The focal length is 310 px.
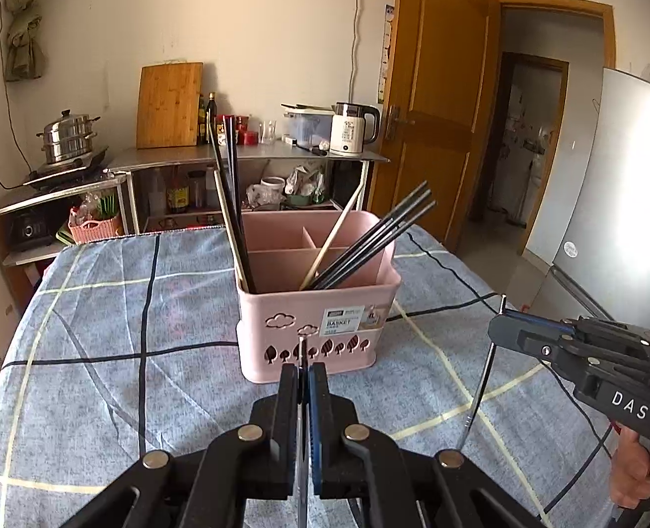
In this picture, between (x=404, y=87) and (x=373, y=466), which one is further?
(x=404, y=87)

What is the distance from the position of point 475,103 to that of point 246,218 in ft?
5.848

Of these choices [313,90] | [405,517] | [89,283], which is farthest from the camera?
[313,90]

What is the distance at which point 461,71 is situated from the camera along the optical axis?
4.333ft

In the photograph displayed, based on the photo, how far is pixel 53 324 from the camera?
278 millimetres

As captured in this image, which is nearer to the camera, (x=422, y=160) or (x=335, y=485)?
(x=335, y=485)

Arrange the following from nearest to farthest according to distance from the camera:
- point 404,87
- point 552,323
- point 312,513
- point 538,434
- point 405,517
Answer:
point 405,517 → point 552,323 → point 312,513 → point 538,434 → point 404,87

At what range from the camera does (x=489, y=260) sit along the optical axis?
2.324m

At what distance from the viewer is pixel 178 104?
119.0 cm

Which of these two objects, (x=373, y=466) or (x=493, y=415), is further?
(x=493, y=415)

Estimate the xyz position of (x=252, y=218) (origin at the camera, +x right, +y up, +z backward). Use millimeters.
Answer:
(-70, 45, -290)

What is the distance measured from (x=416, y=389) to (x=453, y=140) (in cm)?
164.3

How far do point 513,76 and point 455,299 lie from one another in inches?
136.41

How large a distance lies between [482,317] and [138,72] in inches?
65.04

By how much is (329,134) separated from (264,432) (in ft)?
4.833

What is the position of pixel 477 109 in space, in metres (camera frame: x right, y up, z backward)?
(0.919, 0.936, -1.492)

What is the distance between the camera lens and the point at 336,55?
1.400m

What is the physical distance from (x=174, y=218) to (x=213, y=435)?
140.6 cm

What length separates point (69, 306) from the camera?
312 mm

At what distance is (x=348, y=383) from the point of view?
11.49 inches

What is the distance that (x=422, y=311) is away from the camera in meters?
0.414

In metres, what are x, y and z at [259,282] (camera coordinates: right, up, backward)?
(-0.059, -0.016, -0.274)

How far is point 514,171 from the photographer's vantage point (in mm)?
3144
